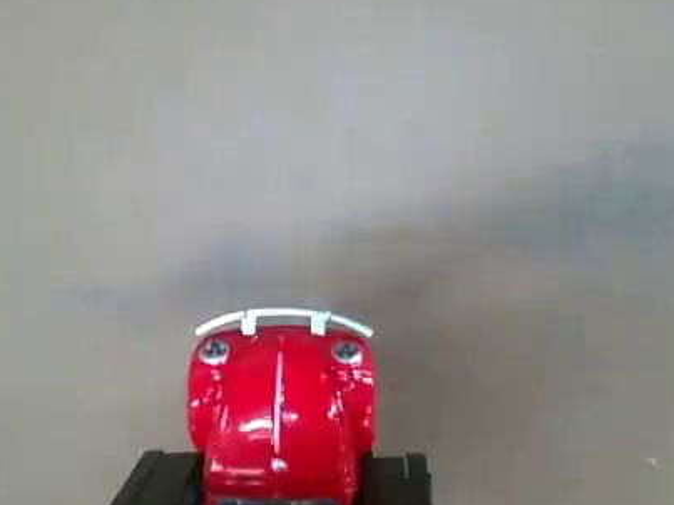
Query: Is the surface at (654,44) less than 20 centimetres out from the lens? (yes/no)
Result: no
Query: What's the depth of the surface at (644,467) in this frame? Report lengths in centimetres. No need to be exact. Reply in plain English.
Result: Looks like 35 centimetres.
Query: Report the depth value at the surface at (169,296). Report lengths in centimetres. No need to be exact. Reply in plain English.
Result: Somewhere near 34 centimetres.
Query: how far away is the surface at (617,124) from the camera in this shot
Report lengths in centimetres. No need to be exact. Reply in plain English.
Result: Roughly 33 centimetres from the viewpoint.
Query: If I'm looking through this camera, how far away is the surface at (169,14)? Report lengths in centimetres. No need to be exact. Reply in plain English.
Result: The depth is 33 centimetres.
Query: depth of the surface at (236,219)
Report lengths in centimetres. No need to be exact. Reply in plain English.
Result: It's roughly 34 centimetres from the lens.
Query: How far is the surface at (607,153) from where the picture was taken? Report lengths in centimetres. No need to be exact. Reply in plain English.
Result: I'd say 33 centimetres.
